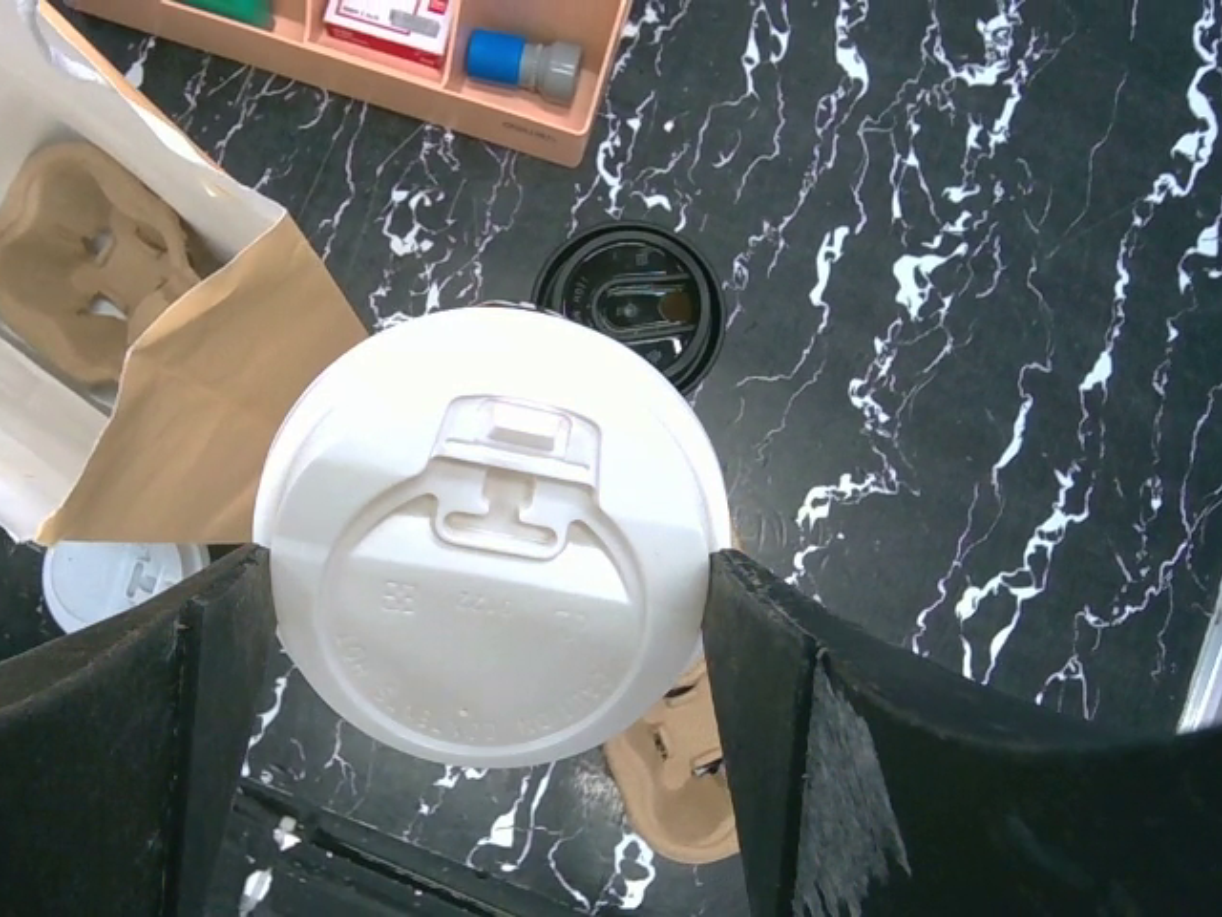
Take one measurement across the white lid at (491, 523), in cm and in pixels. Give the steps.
Physical size ≈ 8.5 cm
Edges: (416, 755), (559, 317)
Size in pixels = √((559 − 416)² + (755 − 317)²) = 461 px
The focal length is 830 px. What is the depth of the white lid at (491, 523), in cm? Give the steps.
Depth = focal length × physical size / size in pixels = 830 × 8.5 / 461 = 15.3 cm
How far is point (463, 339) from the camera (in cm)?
14.1
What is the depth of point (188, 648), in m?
0.11
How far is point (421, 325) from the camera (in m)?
0.14
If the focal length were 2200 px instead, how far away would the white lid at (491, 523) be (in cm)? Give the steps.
Depth = focal length × physical size / size in pixels = 2200 × 8.5 / 461 = 40.6 cm
